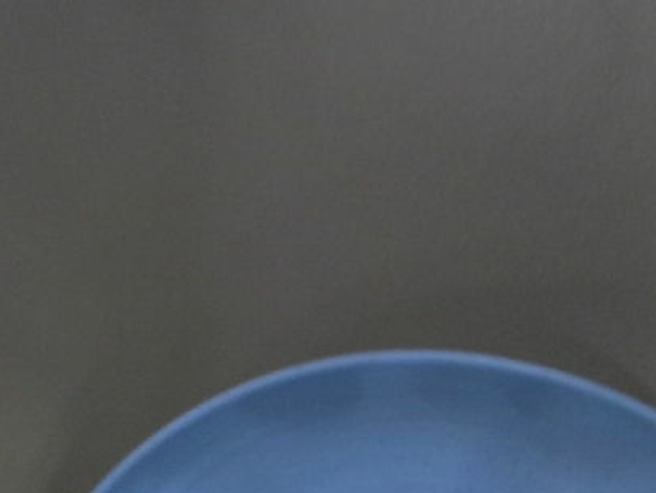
Give an estimate of the distance between the surface at column 71, row 283 and the surface at column 623, row 469. Use cm. 16.4
How far does the surface at column 326, row 490 lie from the point of view of this shot, in cm? 20.7
the depth at the surface at column 623, row 469, in cm? 19.3
Any idea how far the surface at column 103, row 277 is from the surface at column 326, row 490, in cm? 9.1
From where this photo was taken, how far away is the surface at column 473, row 179, in cm? 20.9
Work out how far the surface at column 425, row 434 is from the surface at column 473, row 179. Use cm. 7.2
The surface at column 71, row 283 — depth, in cm? 22.3
Guess how far the surface at column 425, row 434 is from the lens. Use cm. 20.2
